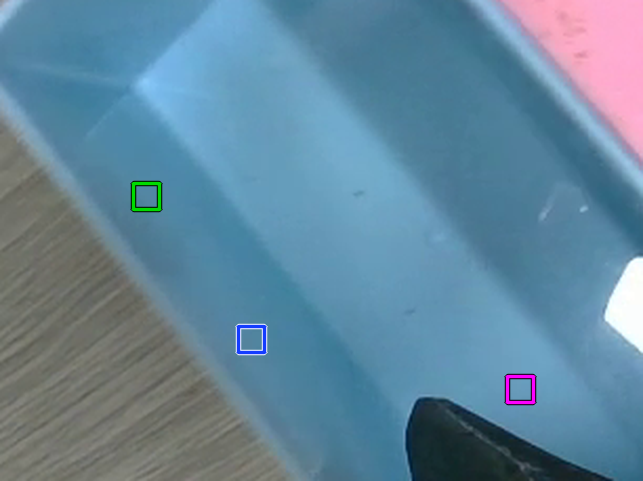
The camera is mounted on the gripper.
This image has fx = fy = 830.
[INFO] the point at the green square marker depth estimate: 18.5 centimetres
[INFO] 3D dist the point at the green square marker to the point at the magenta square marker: 10.0 centimetres
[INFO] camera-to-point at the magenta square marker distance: 20.4 centimetres
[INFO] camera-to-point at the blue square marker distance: 18.2 centimetres
